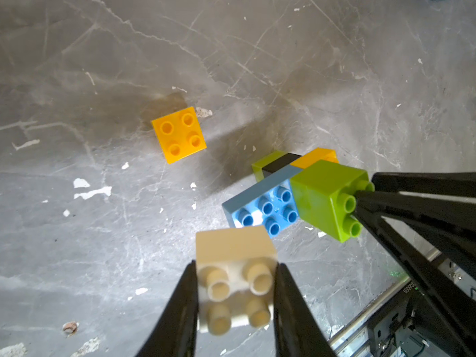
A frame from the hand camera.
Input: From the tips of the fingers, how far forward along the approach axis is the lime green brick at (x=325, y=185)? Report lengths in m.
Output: 0.049 m ahead.
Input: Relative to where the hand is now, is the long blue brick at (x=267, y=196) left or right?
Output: My answer: right.
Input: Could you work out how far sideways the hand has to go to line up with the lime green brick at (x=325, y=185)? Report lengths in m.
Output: 0.056 m to the right.
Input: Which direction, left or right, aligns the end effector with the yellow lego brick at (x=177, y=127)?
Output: left
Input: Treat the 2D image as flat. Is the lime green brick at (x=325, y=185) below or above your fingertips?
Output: The lime green brick at (x=325, y=185) appears above the fingertips in the 2D image.
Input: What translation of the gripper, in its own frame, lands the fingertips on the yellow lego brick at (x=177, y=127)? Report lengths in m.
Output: Move the gripper 0.039 m to the left, 0.029 m up and 0.090 m forward.
